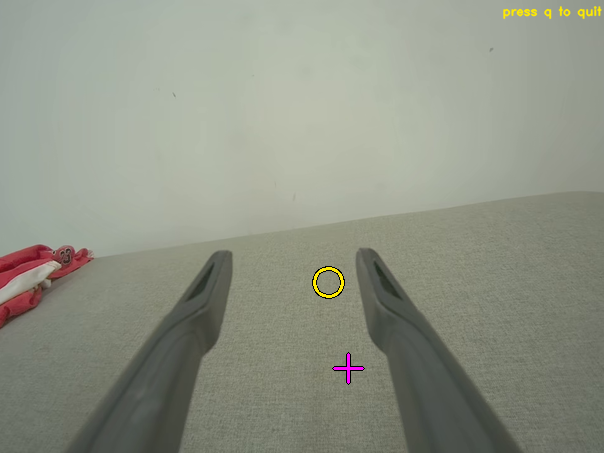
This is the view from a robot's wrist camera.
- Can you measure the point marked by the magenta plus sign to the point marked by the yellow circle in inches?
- It comes to 4.4 inches.
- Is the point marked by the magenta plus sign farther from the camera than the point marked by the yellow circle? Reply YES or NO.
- NO
